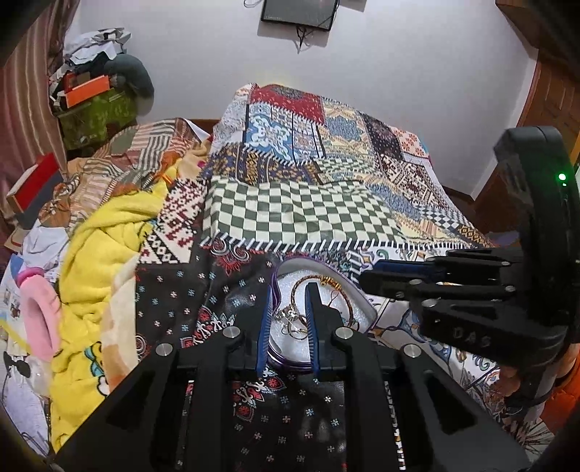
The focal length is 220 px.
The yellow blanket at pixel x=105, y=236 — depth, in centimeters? 24.9 cm.
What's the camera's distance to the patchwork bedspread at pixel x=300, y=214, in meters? Roughly 0.270 m.
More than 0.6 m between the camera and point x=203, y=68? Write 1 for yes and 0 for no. 1
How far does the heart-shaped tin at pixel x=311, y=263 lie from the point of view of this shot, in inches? The heart-shaped tin at pixel x=311, y=263 sits about 8.1 in away.
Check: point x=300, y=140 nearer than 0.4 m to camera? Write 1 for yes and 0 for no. 0
